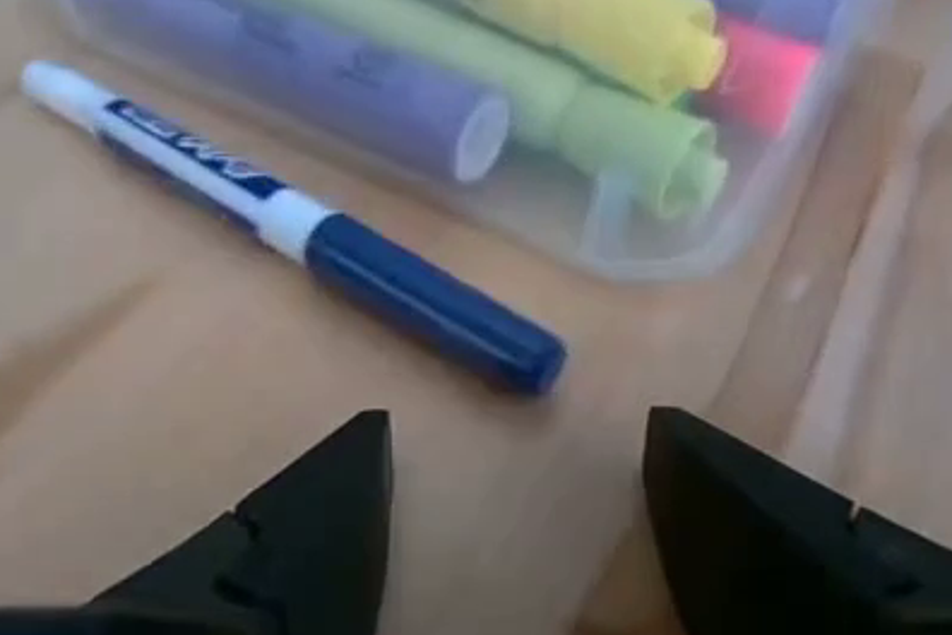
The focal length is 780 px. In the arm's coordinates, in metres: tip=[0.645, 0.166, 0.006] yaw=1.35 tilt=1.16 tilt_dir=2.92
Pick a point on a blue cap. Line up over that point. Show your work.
Blue cap: at (436, 306)
Spot straight below the gripper: (529, 440)
Gap right in the picture: about -0.013 m
Gap up in the picture: about 0.014 m
Picture right, in the arm's axes = (cos(yaw), sin(yaw)) = (cos(1.35), sin(1.35)) = (0.219, 0.976)
Picture up, in the arm's axes = (-sin(yaw), cos(yaw)) = (-0.976, 0.219)
Move = gap right * picture right + gap up * picture up = -0.013 * (0.219, 0.976) + 0.014 * (-0.976, 0.219) = (-0.017, -0.010) m
Target = tip + move = (0.645, 0.166) + (-0.017, -0.010) = (0.628, 0.156) m
Length of the move = sqrt((-0.017)^2 + (-0.010)^2) = 0.01972 m
Lined up before moving (within 0.02 m)? 0.01972 < 0.02, so yes
